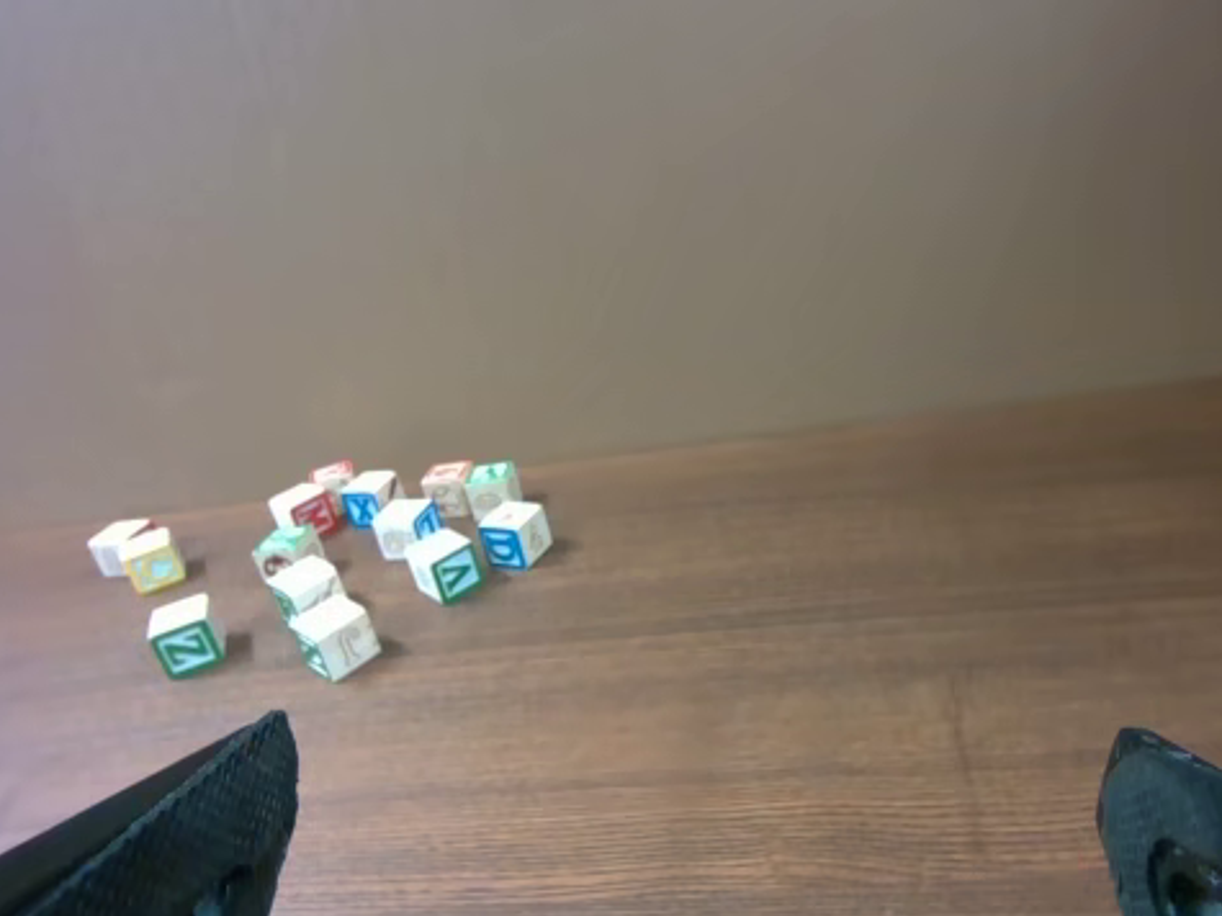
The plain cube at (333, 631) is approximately 38mm in width.
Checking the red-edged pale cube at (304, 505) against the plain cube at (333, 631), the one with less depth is the plain cube.
